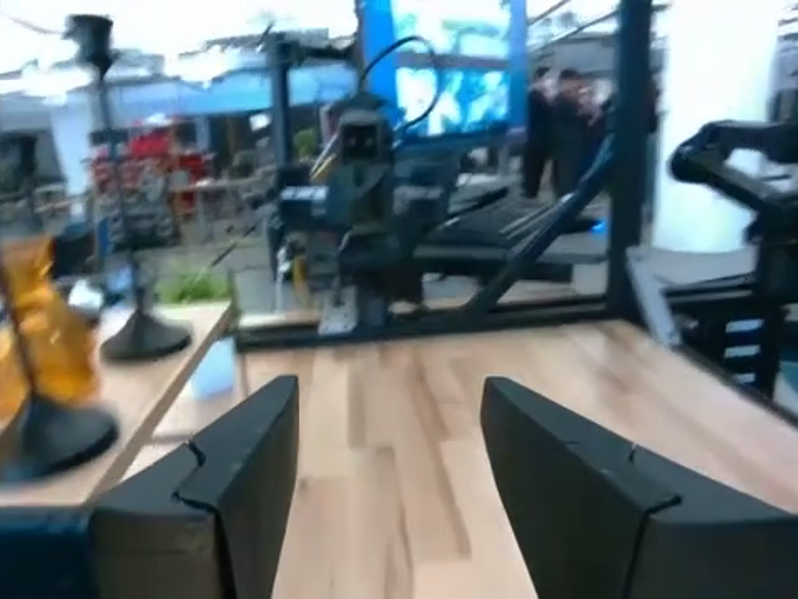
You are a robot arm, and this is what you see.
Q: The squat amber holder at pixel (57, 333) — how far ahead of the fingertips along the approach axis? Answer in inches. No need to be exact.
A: It's 7 inches.
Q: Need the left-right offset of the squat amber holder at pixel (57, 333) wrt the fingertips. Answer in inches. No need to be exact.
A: 7 inches to the left or so.
